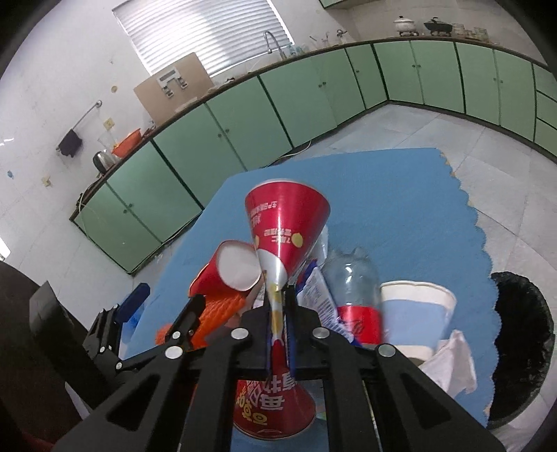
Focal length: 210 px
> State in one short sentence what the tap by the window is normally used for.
It is used to supply water at the sink.
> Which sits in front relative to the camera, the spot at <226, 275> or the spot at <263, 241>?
the spot at <263, 241>
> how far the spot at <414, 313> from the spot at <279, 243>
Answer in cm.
13.5 centimeters
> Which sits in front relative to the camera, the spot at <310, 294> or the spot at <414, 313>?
the spot at <414, 313>
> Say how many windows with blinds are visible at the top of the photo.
One window
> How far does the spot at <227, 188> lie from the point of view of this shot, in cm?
56.3 centimeters
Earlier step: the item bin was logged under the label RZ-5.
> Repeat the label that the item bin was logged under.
RZ-5
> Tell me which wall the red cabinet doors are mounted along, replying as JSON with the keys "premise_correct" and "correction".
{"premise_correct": false, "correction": "The cabinet doors are light green, not red."}
